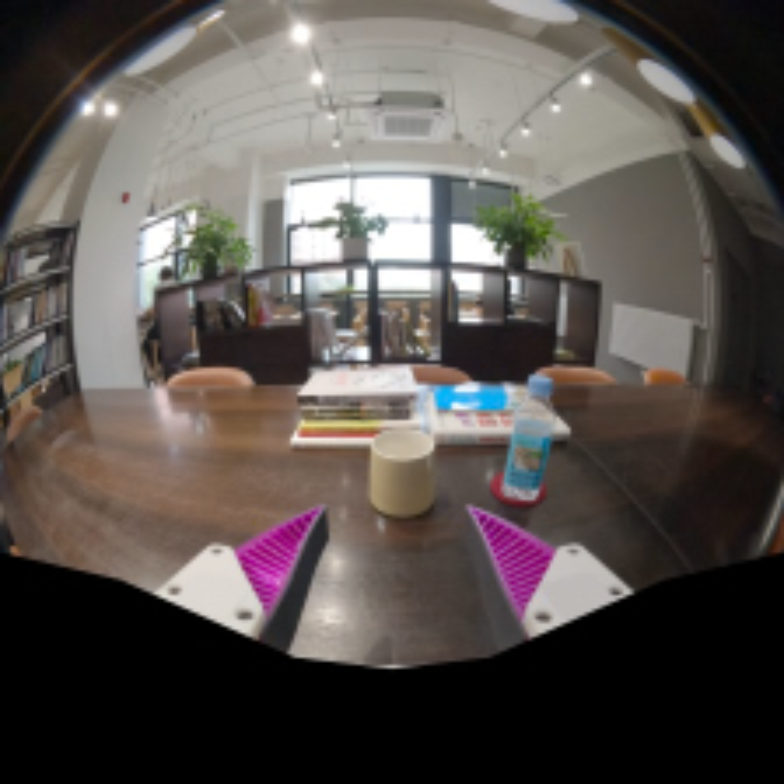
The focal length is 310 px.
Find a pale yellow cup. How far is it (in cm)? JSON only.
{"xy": [400, 460], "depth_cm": 34.6}
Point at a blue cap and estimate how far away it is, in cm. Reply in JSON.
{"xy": [537, 386], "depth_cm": 34.3}
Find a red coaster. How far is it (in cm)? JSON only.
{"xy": [495, 484], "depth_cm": 42.4}
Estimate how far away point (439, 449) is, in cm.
54.1
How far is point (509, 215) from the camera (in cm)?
152.7
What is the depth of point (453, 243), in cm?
549.3
